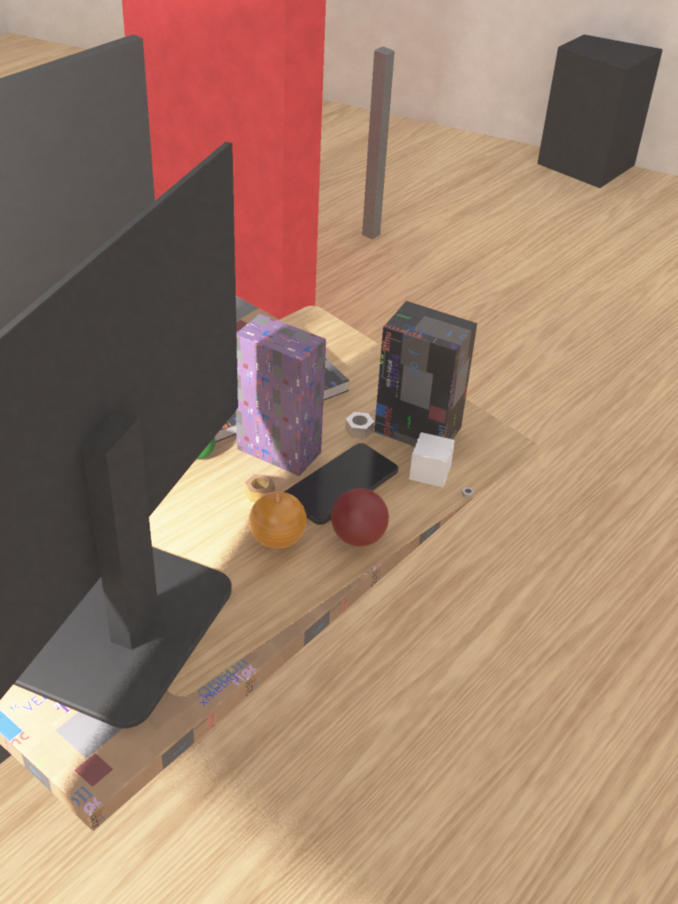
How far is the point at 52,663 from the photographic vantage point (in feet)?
3.608

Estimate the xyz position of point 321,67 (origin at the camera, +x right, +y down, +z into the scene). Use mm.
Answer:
(-42, -944, 2659)

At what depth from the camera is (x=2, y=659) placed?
0.930 m

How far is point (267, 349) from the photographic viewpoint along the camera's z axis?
1241 mm

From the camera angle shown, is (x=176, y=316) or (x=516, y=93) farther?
(x=516, y=93)

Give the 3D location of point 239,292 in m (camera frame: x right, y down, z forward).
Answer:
(-0.284, -0.455, 3.093)

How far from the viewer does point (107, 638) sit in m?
1.126

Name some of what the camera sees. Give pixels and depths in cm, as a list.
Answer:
- monitor [88,460]: 95.4 cm
- ball [359,517]: 121.1 cm

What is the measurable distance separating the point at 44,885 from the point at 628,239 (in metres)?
2.737

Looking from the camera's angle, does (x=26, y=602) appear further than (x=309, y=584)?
No

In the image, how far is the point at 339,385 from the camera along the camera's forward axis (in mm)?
1459

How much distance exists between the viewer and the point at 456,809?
2023mm

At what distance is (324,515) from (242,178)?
5.812ft

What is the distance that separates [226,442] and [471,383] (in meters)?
1.715

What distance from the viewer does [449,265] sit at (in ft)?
11.398

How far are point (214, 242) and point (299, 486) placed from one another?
35.4 centimetres

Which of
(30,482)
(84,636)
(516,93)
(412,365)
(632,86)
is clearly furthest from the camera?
(516,93)

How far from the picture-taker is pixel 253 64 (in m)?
2.617
